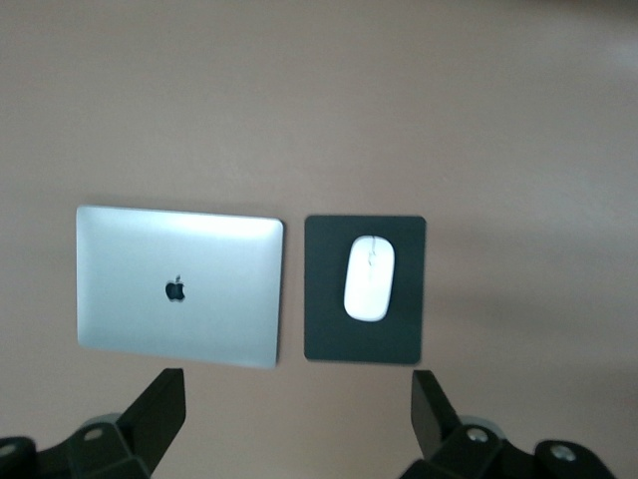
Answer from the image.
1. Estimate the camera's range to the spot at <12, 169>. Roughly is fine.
Approximately 22 inches
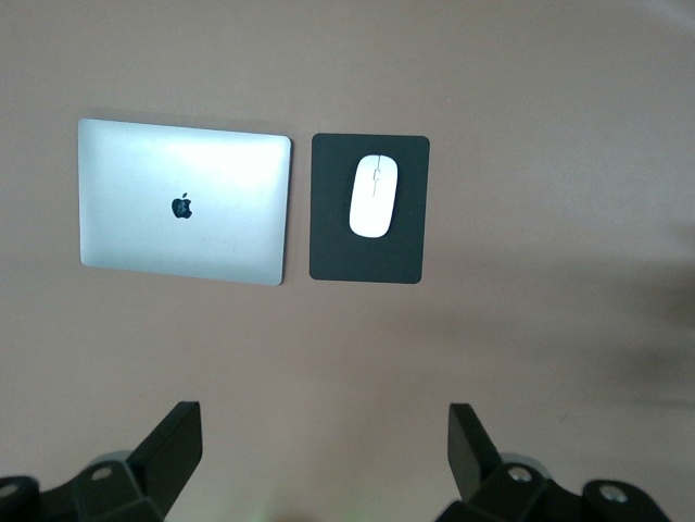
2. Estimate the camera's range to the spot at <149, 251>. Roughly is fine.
Approximately 24 inches
